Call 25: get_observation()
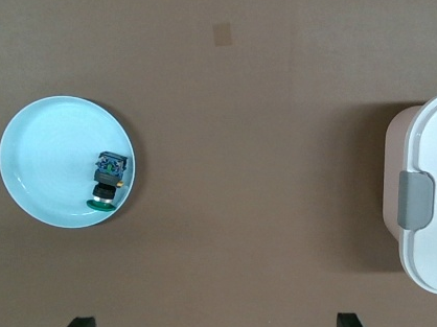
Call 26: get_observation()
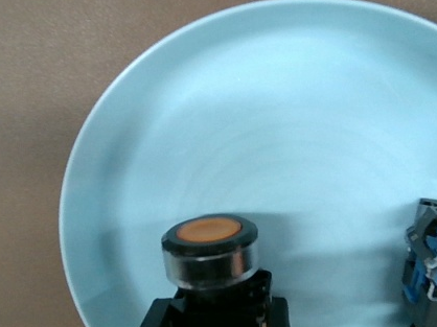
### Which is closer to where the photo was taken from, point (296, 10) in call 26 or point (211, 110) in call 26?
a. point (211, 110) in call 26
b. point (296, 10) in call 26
b.

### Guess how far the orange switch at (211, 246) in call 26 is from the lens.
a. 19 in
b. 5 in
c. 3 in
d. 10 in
b.

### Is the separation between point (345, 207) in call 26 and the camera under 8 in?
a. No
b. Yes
b.

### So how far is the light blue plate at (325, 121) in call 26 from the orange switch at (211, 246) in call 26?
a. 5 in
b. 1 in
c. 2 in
c.

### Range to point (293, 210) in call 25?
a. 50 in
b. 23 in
b.

